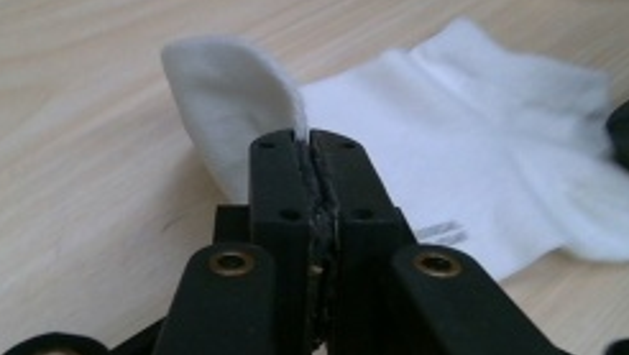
Camera-to-point at (x=568, y=271) range? Tell me briefly. That's 0.174 meters.
What's the depth to the point at (x=497, y=266)? Tell me briefly. It's roughly 0.169 meters from the lens.
Would you say the point at (x=346, y=11) or the point at (x=134, y=312) is farther from the camera? Tell me briefly. The point at (x=346, y=11) lies farther out.
How long would a straight line from the point at (x=497, y=266) to the point at (x=328, y=274) be? Tell me briefly. I get 0.105 meters.
Is the point at (x=354, y=8) nearer than 0.34 meters to the camera or not? Write 1 for yes and 0 for no. 1
